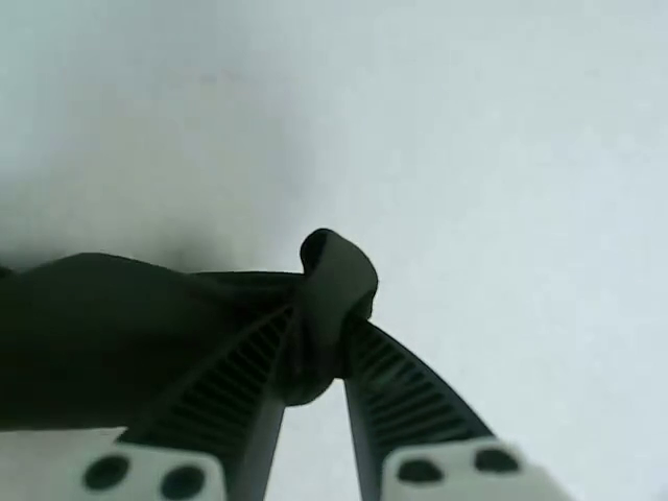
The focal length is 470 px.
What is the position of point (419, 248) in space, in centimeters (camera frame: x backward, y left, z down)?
(-17.8, -2.8, -0.1)

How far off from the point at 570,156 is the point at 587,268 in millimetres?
44

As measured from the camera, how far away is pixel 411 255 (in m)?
0.18

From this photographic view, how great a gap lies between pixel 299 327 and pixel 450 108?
105 mm

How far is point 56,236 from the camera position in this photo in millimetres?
168

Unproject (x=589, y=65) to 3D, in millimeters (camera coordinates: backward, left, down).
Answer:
(-181, -94, -71)

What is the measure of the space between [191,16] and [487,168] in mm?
121

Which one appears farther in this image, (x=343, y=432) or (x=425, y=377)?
(x=343, y=432)

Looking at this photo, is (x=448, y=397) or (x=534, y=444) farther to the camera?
(x=534, y=444)

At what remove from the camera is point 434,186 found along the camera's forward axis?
17.8 centimetres

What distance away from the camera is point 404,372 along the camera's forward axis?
102 mm

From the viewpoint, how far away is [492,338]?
0.594ft

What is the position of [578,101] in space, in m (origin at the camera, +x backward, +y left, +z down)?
(-0.181, -0.090, -0.057)

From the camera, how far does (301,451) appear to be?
0.584ft

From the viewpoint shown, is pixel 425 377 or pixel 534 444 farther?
pixel 534 444

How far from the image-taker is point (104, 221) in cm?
16.9

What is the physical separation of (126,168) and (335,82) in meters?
0.08

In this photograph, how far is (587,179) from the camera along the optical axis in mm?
182

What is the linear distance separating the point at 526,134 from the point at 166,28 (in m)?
0.14

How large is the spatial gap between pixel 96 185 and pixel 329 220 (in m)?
0.08

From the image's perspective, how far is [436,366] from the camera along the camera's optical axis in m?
0.18
